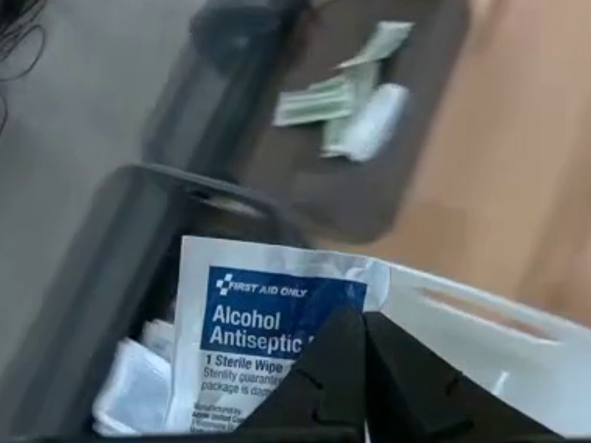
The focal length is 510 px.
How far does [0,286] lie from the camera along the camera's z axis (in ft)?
6.21

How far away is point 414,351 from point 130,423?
23.5 centimetres

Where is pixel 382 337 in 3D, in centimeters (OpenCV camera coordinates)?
(1.6, 2.1, 8.9)

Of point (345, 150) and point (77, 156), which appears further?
point (77, 156)

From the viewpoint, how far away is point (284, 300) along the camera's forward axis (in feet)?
0.38

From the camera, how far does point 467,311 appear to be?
20.4cm

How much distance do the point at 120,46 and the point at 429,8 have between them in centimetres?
201.4

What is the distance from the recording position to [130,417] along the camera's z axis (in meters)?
0.27

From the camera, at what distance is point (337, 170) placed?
1.051ft

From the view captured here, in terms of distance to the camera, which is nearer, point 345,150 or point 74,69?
point 345,150

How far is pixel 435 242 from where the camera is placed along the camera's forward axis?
0.907 feet

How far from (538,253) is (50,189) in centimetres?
201.6

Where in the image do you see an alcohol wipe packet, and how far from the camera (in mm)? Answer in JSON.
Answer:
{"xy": [262, 333], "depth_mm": 118}

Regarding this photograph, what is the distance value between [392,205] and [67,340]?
8.15 inches

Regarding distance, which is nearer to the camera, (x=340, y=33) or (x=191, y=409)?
(x=191, y=409)

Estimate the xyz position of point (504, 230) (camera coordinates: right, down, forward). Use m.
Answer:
(0.111, 0.005, 0.261)

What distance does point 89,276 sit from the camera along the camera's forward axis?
30.3 centimetres

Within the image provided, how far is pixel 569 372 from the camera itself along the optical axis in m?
0.20
